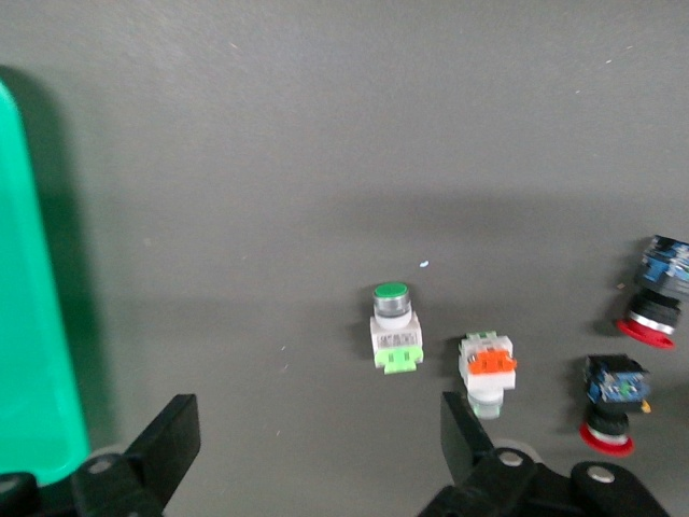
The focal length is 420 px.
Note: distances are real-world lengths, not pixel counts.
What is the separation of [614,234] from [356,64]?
22.3 cm

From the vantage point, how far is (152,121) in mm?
280

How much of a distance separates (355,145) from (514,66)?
0.376 ft

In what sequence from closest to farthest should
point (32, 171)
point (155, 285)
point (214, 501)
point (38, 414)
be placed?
point (32, 171) → point (155, 285) → point (38, 414) → point (214, 501)

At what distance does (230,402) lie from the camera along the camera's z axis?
1.173ft

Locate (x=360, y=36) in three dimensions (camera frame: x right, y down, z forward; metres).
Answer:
(0.008, -0.144, 0.264)

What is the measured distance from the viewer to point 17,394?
354mm

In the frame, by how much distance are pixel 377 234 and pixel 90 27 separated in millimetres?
229

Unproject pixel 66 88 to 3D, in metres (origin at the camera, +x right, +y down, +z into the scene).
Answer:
(-0.186, -0.115, 0.273)

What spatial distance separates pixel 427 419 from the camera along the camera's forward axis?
36.4 cm

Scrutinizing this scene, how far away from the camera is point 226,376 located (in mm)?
349

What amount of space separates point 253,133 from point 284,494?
32.8cm

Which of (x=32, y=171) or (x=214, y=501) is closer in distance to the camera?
(x=32, y=171)

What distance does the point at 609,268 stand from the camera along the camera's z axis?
1.038 feet

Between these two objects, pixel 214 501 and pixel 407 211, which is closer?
pixel 407 211

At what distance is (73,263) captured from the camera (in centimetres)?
31.4

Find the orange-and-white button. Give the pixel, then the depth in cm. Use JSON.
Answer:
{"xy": [486, 367], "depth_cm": 31.2}

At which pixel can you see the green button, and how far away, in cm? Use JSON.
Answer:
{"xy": [395, 326], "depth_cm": 30.3}

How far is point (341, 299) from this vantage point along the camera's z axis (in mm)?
326
